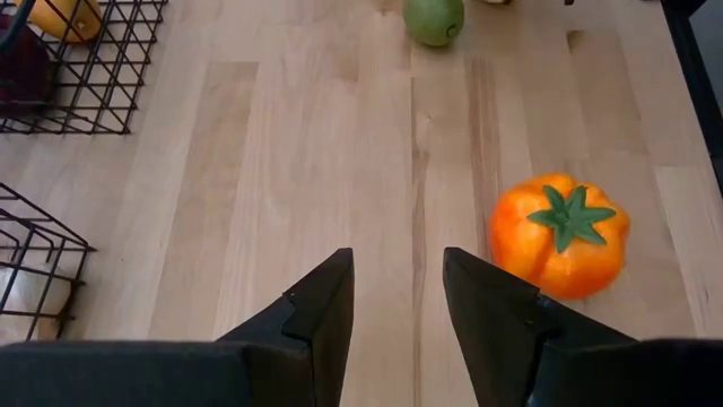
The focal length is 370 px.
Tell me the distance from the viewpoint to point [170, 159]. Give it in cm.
30 cm
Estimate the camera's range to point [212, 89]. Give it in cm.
33 cm
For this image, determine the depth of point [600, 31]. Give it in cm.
33 cm
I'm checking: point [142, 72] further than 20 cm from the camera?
yep
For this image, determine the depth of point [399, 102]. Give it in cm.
31 cm
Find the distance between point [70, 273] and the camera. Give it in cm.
27 cm
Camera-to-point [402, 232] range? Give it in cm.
27 cm
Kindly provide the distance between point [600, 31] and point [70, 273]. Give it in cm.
49 cm
